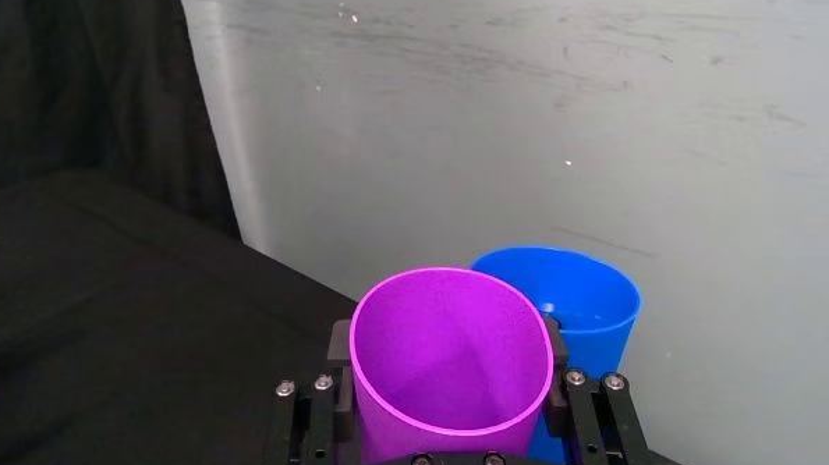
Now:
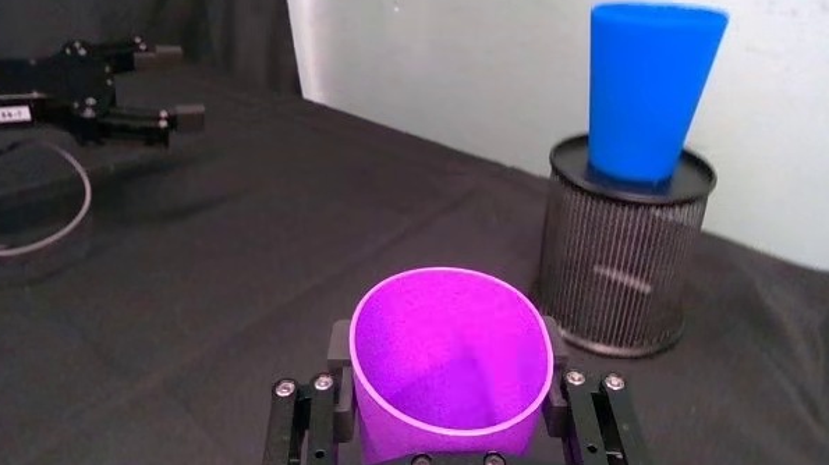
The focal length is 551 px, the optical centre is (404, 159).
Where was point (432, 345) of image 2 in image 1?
moved
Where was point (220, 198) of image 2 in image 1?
[52, 430]
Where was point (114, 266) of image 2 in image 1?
out of view
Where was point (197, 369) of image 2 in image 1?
out of view
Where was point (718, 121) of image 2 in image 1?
[666, 229]
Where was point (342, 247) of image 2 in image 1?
out of view
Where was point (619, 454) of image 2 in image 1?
on the gripper
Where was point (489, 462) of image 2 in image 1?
on the gripper
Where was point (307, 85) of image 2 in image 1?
[235, 162]
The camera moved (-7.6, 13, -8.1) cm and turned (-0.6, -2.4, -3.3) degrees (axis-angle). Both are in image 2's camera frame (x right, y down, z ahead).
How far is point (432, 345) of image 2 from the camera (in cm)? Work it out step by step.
In image 1: it moved, so can't triangulate
Estimated depth ≈ 16.8 cm
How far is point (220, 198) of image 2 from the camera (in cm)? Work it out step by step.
In image 1: (52, 430)
Lens distortion: small
With the camera's turn undone = (52, 430) rotated by (0.6, 2.4, 3.3) degrees = (71, 397)
Shift in y = 397 − 198 = 199 px
Pixels from centre = 397 − 159 = 238 px
Depth = (focal length × move down − pixels from centre × move ahead) ÷ shift = (551 × 13 − 238 × (-8.1)) ÷ 199 = (7163 − (-1927.8)) ÷ 199 = 9090.8 ÷ 199 = 45.7 cm
